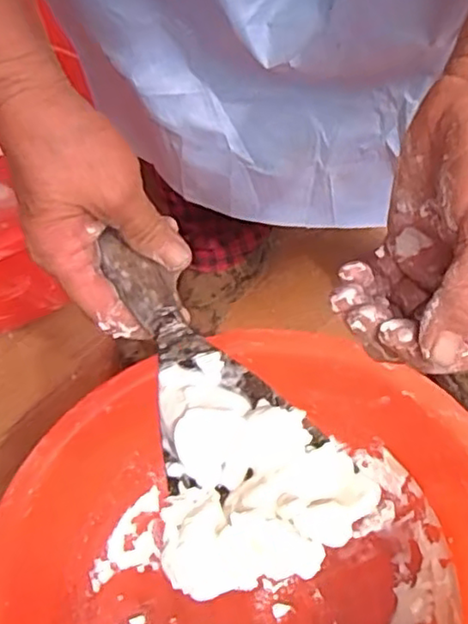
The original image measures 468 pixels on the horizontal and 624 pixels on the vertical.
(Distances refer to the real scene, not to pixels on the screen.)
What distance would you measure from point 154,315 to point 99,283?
0.103 ft

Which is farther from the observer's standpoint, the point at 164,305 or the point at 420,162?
the point at 164,305

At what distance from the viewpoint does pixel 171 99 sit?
451 mm

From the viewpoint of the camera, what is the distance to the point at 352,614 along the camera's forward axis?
1.661ft

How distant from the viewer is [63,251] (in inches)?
11.97

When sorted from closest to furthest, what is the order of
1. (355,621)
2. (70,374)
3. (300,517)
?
(300,517) → (355,621) → (70,374)

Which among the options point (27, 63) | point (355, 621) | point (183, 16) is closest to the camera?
point (27, 63)

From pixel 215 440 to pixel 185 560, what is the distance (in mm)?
51

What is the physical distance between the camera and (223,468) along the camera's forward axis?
26.0 centimetres

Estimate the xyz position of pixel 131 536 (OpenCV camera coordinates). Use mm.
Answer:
(-92, 204, 569)

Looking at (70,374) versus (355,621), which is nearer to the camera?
(355,621)

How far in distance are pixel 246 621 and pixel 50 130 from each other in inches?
16.23

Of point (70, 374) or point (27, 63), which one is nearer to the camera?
point (27, 63)

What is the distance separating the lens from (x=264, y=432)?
263 millimetres

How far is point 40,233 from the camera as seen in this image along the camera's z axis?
0.992 feet

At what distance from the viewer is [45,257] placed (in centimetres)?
30.6

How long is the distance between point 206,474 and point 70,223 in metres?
0.13

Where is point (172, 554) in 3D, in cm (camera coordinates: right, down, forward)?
(-2.3, 9.1, 23.4)

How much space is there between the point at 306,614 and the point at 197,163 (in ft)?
1.22

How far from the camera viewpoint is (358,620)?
50.2 centimetres

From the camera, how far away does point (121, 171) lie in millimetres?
302

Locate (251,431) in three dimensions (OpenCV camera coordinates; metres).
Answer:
(0.007, 0.050, 0.264)

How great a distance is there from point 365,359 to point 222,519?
290 mm
